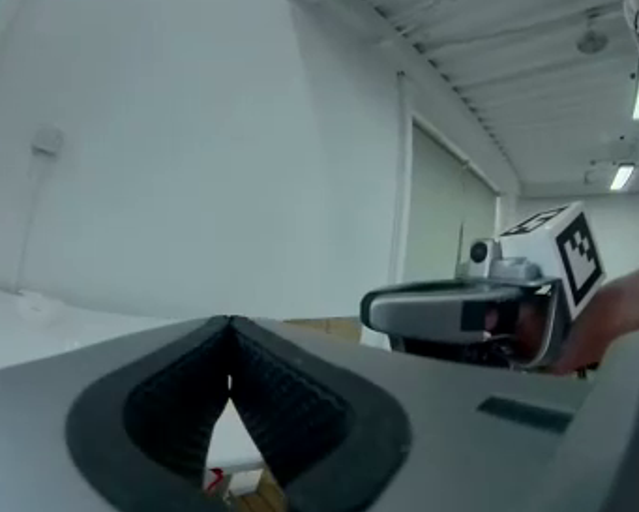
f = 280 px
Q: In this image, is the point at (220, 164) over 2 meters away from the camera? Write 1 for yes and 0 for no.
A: 0
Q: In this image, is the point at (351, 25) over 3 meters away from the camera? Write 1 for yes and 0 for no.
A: 0
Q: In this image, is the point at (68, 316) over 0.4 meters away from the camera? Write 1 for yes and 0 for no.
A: 1
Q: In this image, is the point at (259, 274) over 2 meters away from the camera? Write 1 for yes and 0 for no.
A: 0
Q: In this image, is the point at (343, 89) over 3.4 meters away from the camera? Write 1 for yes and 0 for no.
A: 0
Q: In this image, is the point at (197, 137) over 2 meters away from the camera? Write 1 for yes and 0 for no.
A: 0
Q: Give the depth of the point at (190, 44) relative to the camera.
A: 0.809 meters
